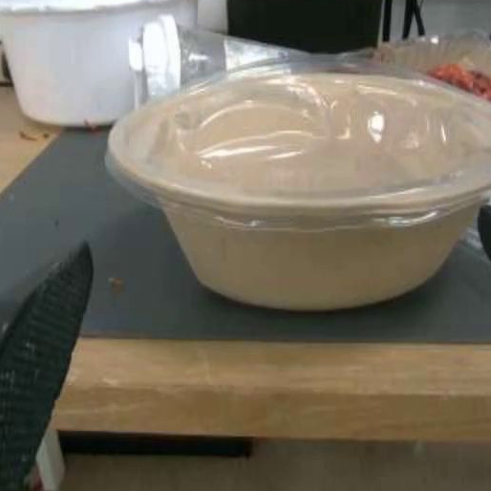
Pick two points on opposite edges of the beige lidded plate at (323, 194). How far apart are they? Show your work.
True span ≈ 12.8 cm
Edges: (318, 68), (329, 309)
Span in pixels = √((329 − 318)² + (309 − 68)²) = 241 px
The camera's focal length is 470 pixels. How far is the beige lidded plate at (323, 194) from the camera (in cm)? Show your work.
Distance = focal length × true span / span in pixels = 470 × 12.8 / 241 = 25.0 cm
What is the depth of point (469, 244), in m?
0.275
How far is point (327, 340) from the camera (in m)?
0.220
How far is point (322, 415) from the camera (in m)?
0.201
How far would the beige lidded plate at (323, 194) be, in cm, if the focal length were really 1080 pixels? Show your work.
Distance = focal length × true span / span in pixels = 1080 × 12.8 / 241 = 57.4 cm
